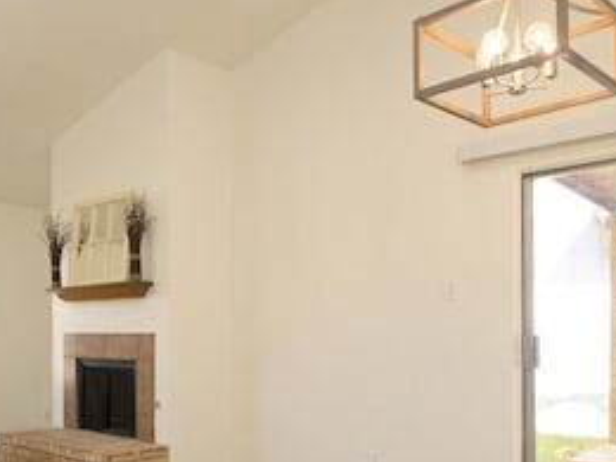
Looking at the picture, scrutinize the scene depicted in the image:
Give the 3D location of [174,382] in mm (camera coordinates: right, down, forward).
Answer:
(-1074, 1210, 5291)

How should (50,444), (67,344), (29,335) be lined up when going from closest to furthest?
(50,444) → (67,344) → (29,335)

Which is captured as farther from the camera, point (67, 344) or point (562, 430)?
point (67, 344)

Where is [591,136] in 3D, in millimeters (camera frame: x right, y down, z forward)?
(1583, -505, 4255)

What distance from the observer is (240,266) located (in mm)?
5924

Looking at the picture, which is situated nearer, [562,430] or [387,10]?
[562,430]

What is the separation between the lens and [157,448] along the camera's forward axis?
506cm

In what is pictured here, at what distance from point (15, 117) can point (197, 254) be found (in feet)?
6.77

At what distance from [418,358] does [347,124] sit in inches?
72.5

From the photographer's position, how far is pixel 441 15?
8.00 feet

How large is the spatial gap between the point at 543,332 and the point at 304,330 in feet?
5.86

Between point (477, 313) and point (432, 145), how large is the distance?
1.19 meters

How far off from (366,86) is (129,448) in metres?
3.22

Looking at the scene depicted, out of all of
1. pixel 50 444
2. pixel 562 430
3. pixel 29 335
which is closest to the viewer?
pixel 562 430

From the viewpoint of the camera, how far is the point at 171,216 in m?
5.50

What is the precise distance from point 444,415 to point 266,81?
10.1 ft

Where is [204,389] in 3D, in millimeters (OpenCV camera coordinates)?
(-865, 1322, 5536)

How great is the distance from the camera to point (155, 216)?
5557 millimetres

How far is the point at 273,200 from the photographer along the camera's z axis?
18.9 feet

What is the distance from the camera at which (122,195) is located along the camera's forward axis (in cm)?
575

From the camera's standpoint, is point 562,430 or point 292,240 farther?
point 292,240

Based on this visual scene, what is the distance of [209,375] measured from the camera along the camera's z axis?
5.59 m

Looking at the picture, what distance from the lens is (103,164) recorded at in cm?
605
